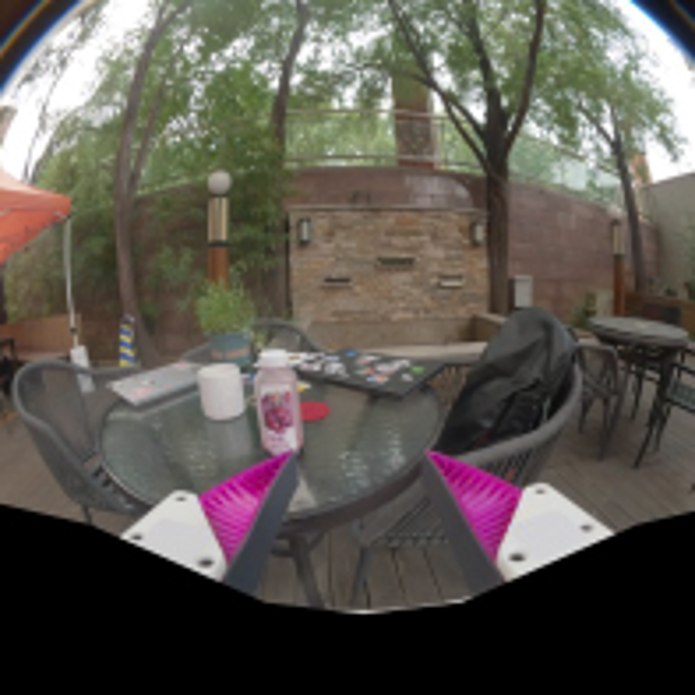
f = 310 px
What's the z-distance of the black backpack at pixel (509, 382) from the camera (centimetres)? Round it. Spell it out.
sixty-one centimetres

Compared with the brick fireplace at pixel (411, 252), is the white cup at pixel (220, 393) farther from the camera? Reply YES or NO.
NO

Guess how far point (347, 287) is from the lens. In centimetres, please. Round it. Spell it out.
three hundred thirty-eight centimetres

Length of the straight line joining the white cup at pixel (220, 393) and the brick fireplace at pixel (411, 252) (centimetres)? Round it. Spell it out.
three hundred twenty-one centimetres

quick q: point (245, 340) farther from cam than point (555, 343)? Reply YES or NO.
YES

Depth-wise, point (509, 407) or point (167, 199): which comes first?
point (509, 407)

